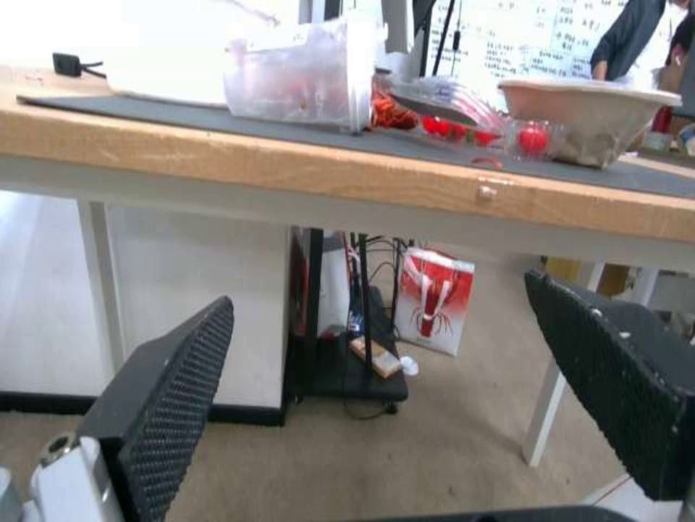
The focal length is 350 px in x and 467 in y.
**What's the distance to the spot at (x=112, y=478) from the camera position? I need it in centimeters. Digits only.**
6.6

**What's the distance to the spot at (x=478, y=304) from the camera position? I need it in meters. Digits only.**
1.994

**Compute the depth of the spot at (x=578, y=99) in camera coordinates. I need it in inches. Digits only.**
14.8

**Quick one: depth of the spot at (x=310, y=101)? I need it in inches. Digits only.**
12.9

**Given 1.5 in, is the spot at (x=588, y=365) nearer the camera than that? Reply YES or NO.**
NO.

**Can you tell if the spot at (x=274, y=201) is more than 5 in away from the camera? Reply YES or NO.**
YES.

